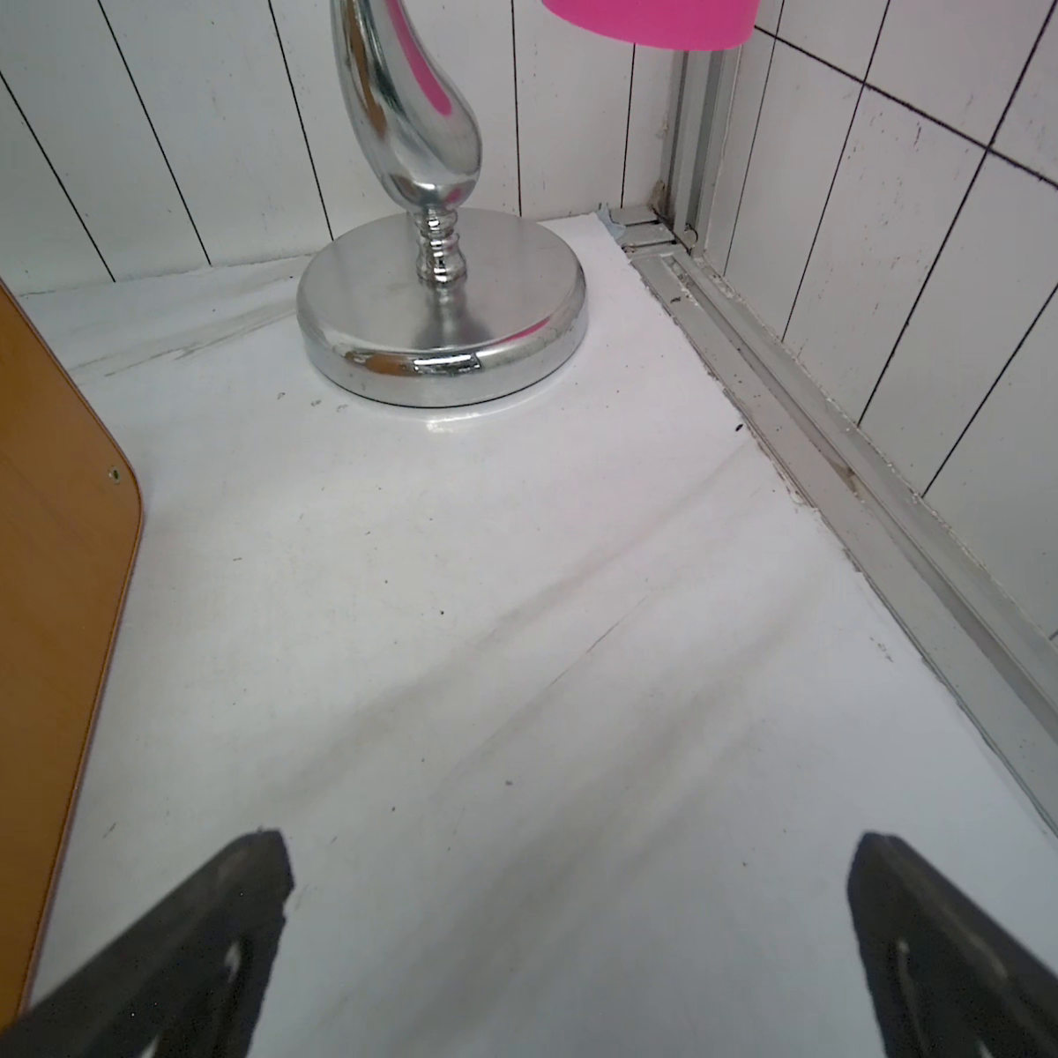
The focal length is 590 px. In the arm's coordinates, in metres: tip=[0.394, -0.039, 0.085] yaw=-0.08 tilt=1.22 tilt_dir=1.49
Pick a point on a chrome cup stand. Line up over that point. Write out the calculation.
Chrome cup stand: at (443, 313)
Going straight down, the gripper lands at: (573, 960)
Error right in the picture ≈ -0.069 m
Error up in the picture ≈ 0.242 m
Picture right, in the arm's axes = (cos(yaw), sin(yaw)) = (cos(-0.08), sin(-0.08)) = (0.997, -0.080)
Picture up, in the arm's axes = (-sin(yaw), cos(yaw)) = (0.080, 0.997)
Move = error right × picture right + error up × picture up = -0.069 × (0.997, -0.080) + 0.242 × (0.080, 0.997) = (-0.049, 0.247) m
Target = tip + move = (0.394, -0.039) + (-0.049, 0.247) = (0.345, 0.208) m
Length of the move = √((-0.049)² + 0.247²) = 0.252 m
Lined up already (within 0.02 m)? 0.252 ≥ 0.02, so no
